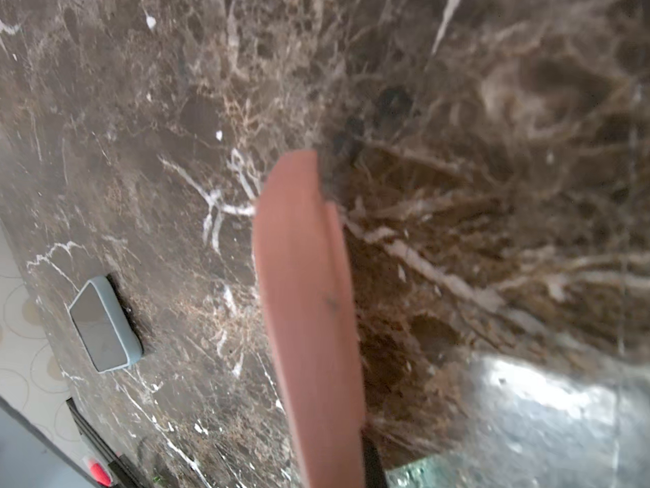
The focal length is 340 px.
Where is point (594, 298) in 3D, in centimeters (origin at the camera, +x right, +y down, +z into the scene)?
(6.3, 1.2, 7.5)

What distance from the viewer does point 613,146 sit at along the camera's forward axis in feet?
0.220

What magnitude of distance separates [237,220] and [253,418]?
4.59 inches

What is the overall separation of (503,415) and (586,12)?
0.317ft

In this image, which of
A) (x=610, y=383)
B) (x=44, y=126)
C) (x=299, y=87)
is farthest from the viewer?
(x=44, y=126)

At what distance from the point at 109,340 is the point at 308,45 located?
0.297 metres

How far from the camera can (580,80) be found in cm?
6.8

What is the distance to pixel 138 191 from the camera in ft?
0.710

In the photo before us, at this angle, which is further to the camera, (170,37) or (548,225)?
(170,37)

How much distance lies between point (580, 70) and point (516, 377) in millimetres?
73

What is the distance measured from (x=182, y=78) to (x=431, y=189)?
0.120 meters

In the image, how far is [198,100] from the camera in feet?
0.501

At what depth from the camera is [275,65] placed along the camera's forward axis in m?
0.120

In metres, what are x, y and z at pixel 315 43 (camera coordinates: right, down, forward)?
(-0.002, -0.056, 0.108)

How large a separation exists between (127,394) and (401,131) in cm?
40.6

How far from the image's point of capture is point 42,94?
0.894ft

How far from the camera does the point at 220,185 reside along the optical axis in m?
0.160

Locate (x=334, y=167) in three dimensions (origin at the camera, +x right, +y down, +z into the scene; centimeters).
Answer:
(0.4, -2.3, 11.5)

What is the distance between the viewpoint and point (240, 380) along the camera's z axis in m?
0.201

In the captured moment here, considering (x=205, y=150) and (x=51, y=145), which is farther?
(x=51, y=145)

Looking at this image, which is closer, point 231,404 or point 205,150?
point 205,150

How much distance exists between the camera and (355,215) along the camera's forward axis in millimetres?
114

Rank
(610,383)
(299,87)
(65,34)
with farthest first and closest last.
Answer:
(65,34) → (299,87) → (610,383)
